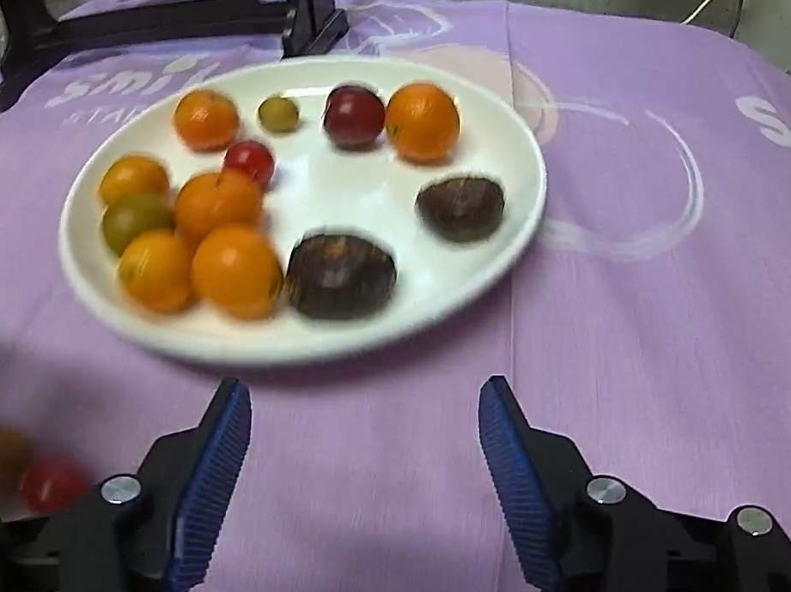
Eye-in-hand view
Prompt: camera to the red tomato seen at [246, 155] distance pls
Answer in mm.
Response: 278

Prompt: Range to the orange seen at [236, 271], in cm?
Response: 21

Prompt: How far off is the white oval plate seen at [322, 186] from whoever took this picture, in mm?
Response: 297

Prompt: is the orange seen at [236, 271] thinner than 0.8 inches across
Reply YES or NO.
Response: NO.

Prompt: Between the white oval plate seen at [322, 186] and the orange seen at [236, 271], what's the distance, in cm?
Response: 10

